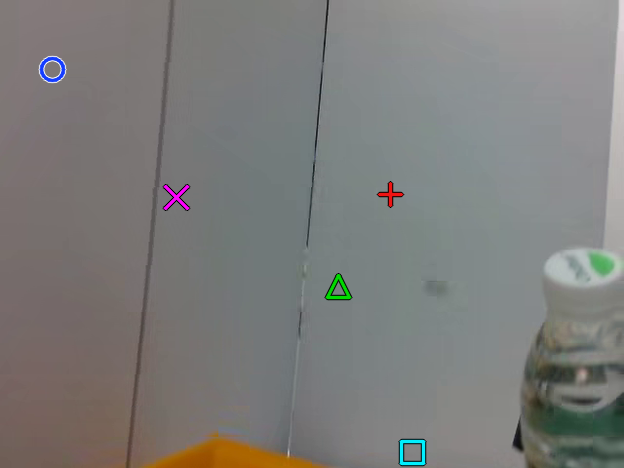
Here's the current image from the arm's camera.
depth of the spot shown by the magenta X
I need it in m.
0.557 m
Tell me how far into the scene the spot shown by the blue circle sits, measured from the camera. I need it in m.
0.406 m
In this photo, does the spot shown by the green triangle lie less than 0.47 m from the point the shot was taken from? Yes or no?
no
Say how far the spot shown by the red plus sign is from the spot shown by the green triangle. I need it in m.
0.152 m
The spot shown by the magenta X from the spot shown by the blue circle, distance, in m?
0.177 m
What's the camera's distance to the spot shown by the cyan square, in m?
0.819 m
